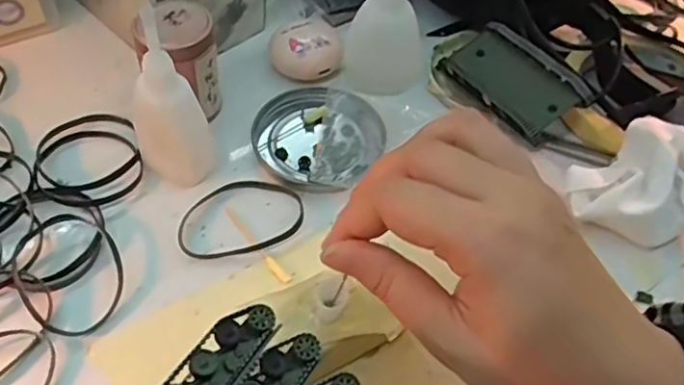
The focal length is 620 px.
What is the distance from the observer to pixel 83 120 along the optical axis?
1.204 feet

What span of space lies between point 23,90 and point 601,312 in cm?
36.0

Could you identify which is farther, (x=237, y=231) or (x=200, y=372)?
(x=237, y=231)

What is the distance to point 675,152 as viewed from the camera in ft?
1.160

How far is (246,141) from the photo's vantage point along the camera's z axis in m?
0.371

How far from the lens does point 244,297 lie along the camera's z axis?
0.313m

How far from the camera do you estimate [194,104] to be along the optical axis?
1.072 feet

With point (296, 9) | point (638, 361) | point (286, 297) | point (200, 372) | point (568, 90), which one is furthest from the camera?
point (296, 9)

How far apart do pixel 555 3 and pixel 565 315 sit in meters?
0.291

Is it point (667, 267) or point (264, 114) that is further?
point (264, 114)

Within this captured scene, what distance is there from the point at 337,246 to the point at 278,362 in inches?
2.37

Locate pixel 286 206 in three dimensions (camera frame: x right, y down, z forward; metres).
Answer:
(-0.031, 0.008, 0.346)

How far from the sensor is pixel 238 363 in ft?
0.628

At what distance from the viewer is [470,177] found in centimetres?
22.6

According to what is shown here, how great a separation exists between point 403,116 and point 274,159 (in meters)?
0.085

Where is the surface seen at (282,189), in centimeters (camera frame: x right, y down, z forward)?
(-3.4, -0.2, 35.5)

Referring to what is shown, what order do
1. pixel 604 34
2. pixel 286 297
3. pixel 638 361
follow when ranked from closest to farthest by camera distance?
pixel 638 361
pixel 286 297
pixel 604 34

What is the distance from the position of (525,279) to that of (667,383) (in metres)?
0.059

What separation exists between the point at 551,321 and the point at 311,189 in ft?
0.582

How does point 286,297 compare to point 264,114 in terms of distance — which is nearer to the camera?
point 286,297

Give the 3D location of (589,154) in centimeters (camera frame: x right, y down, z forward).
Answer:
(14.9, -2.3, 38.4)

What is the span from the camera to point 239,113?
0.389 m

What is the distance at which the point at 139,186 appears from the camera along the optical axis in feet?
1.152
